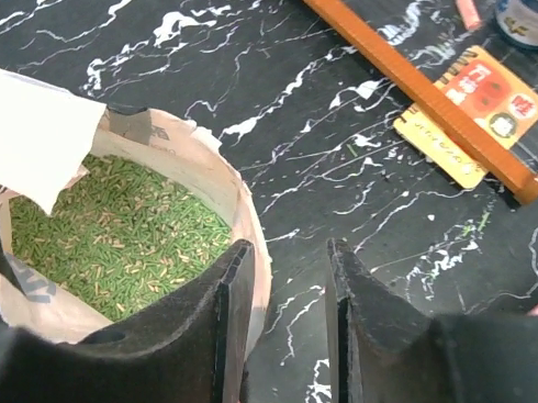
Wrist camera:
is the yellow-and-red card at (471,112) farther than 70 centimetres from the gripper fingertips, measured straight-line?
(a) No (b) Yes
a
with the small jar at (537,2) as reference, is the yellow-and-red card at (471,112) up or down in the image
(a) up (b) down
b
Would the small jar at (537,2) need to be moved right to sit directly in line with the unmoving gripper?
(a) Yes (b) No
b
